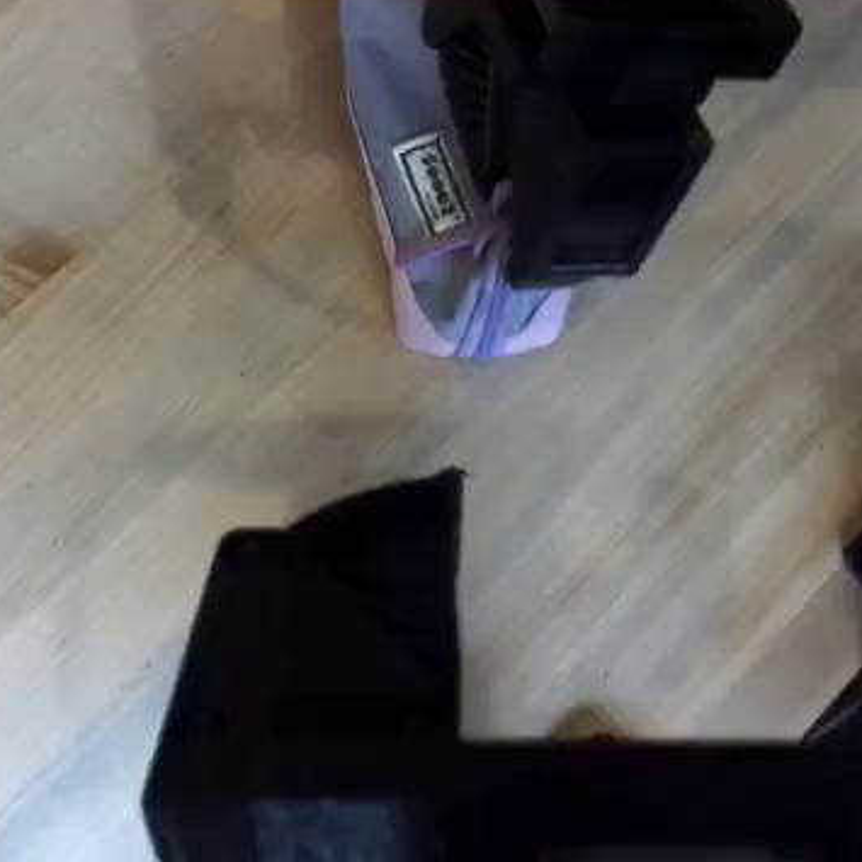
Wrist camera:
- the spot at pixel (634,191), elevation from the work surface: 0.146 m
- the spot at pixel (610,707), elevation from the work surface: 0.000 m
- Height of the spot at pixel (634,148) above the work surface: 0.159 m
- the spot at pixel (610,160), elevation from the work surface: 0.157 m
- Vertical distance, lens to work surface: 0.370 m
